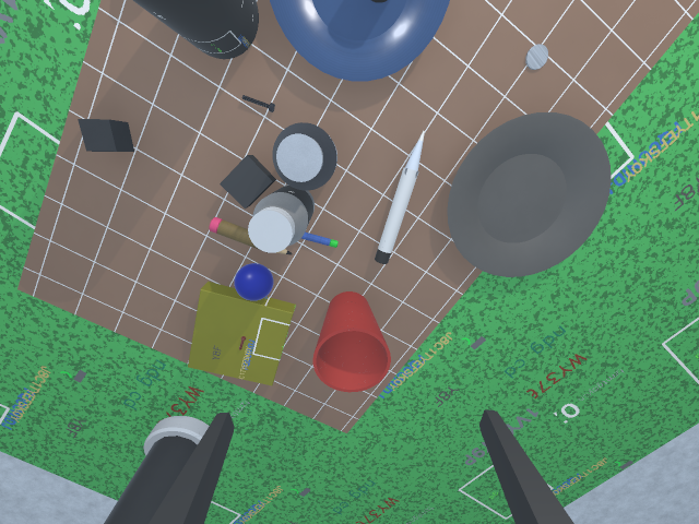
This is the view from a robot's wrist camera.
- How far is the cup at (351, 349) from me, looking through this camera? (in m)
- Roughly 0.322m.
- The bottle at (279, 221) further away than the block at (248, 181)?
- no
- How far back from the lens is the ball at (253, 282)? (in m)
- The depth is 0.295m.
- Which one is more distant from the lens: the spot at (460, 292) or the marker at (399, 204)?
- I think the spot at (460, 292).
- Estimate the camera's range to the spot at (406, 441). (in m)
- That's 0.432m.
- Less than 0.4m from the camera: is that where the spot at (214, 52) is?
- yes
